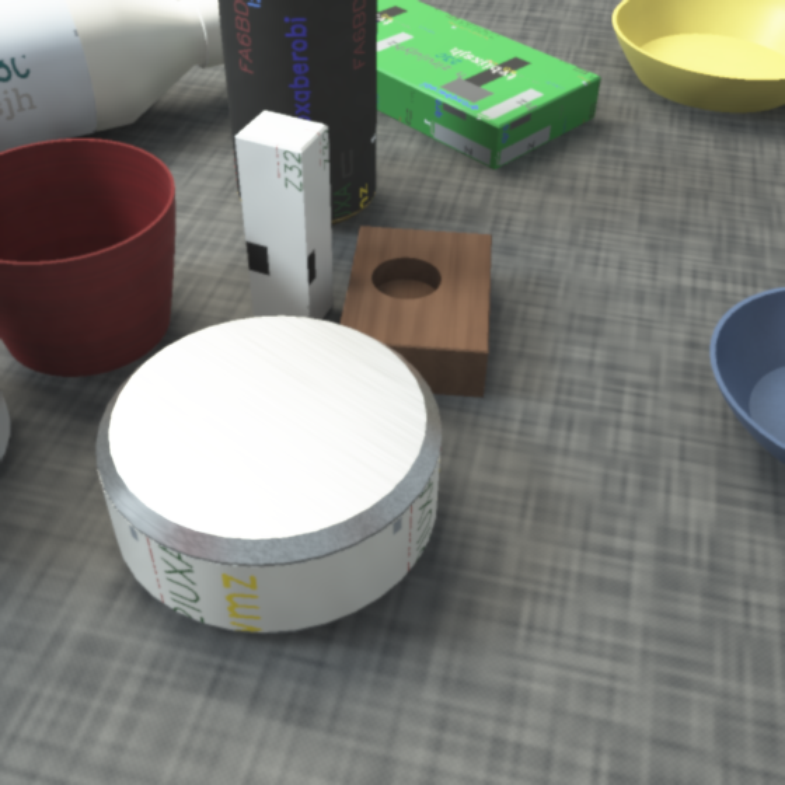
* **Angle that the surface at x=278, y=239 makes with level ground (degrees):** 90
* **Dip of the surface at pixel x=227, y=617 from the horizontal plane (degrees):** 90
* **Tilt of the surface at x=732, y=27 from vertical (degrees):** 36
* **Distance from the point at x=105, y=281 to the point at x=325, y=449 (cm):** 9
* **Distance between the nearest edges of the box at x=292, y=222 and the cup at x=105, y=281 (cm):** 2
